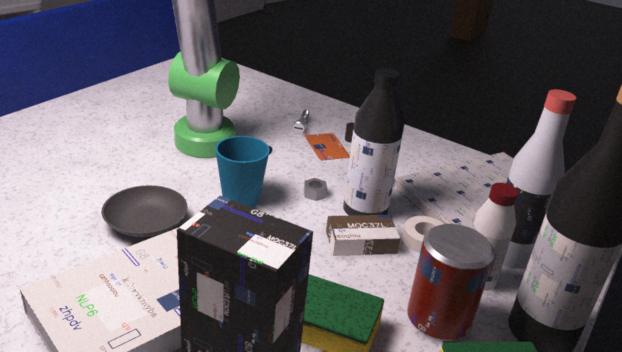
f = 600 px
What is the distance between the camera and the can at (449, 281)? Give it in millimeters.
about 607 mm
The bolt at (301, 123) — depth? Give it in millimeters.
about 1023 mm
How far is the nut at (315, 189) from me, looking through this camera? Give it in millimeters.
about 858 mm
